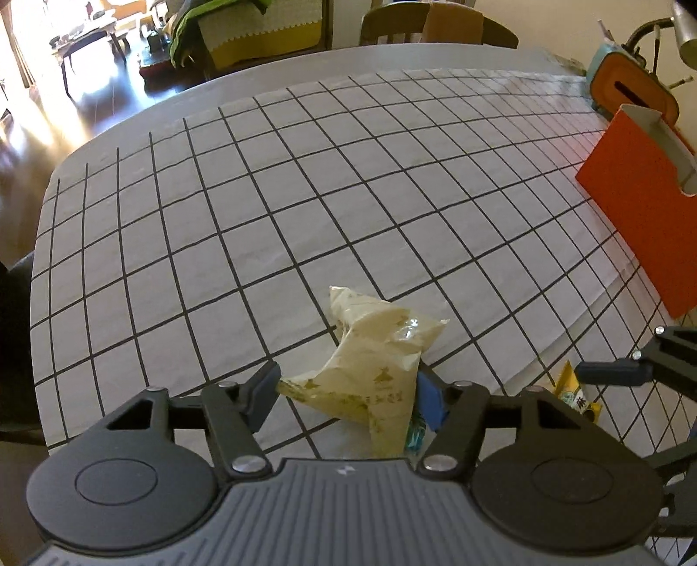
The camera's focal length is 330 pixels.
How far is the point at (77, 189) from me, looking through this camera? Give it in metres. 0.226 metres
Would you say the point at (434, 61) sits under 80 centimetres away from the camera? yes
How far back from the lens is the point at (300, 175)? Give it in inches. 9.6 inches
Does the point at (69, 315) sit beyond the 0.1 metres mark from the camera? yes
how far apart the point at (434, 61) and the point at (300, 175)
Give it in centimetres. 32.8 centimetres
